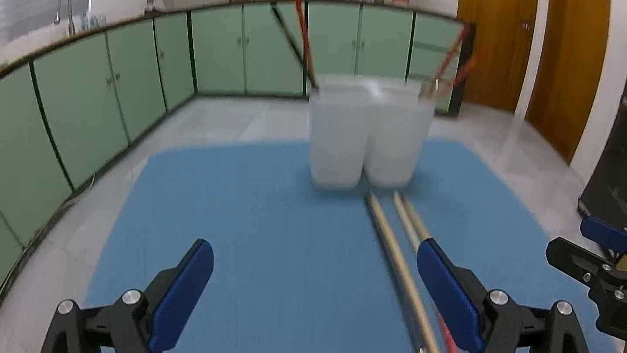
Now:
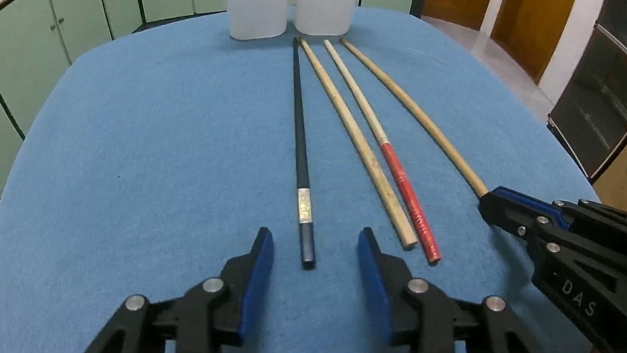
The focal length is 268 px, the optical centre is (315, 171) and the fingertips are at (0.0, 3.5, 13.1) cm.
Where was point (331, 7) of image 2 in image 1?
[399, 162]
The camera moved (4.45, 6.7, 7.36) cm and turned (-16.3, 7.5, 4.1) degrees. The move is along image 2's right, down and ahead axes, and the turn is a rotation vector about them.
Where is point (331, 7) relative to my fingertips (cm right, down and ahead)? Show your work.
In image 1: (399, 162)
Lens distortion: too large to triangulate
Estimated depth ≈ 25.0 cm
Right of the camera ≈ 1.7 cm
Down from the camera ≈ -17.6 cm
From the fingertips = (right, down, depth) - fingertips = (1.7, -17.6, 25.0) - (0.0, 3.5, 13.1) = (1.7, -21.1, 11.9) cm
Between the fingers? no
